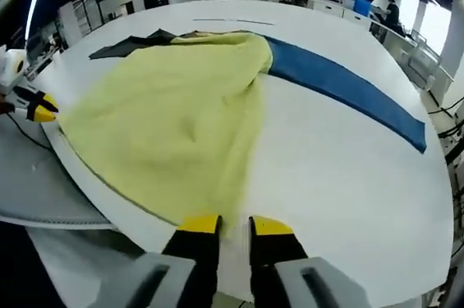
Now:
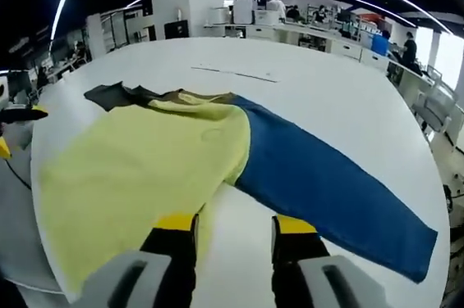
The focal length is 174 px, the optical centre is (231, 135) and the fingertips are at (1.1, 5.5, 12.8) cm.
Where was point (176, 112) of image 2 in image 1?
[199, 43]
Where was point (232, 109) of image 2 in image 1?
[249, 35]
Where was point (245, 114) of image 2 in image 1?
[261, 36]
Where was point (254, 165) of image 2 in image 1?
[279, 63]
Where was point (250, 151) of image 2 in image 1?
[273, 56]
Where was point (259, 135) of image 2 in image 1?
[274, 49]
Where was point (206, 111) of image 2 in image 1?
[227, 38]
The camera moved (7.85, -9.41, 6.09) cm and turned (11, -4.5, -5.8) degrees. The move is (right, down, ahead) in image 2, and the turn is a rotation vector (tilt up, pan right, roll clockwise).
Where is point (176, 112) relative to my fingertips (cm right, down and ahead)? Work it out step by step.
Same point in image 1: (199, 43)
Lens distortion: large, but it has little effect on this depth
Without the rotation = (199, 43) rotated by (-11, 4.5, 5.8) degrees = (222, 81)
Disparity in x = 222 - 176 = 46 px
Pixels from centre = 222 - 231 = -9 px
Depth = (focal length * move right - pixels from centre * move ahead) / disparity = (174 * 7.85 - (-9) * 6.09) / 46 = (1365.9 - (-54.81)) / 46 = 1420.71 / 46 = 30.9 cm
Right of the camera ~ -10.3 cm
Down from the camera ~ -4.2 cm
From the fingertips = (right, down, depth) - fingertips = (-10.3, -4.2, 30.9) - (1.1, 5.5, 12.8) = (-11.4, -9.7, 18.1) cm
Would the fingertips close on that exact spot? no
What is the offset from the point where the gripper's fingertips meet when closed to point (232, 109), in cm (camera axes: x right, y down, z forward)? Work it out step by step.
Same point in image 1: (249, 35)
Lens distortion: too large to triangulate
Estimated depth ~ 28.0 cm
Right of the camera = (x - centre x) * depth / focal length = (232 - 231) * 28.0 / 174 = 0.2 cm
Down from the camera = (y - centre y) * depth / focal length = (109 - 135) * 28.0 / 174 = -4.2 cm
From the fingertips = (right, down, depth) - fingertips = (0.2, -4.2, 28.0) - (1.1, 5.5, 12.8) = (-0.9, -9.7, 15.2) cm
Would the fingertips close on that exact spot? no
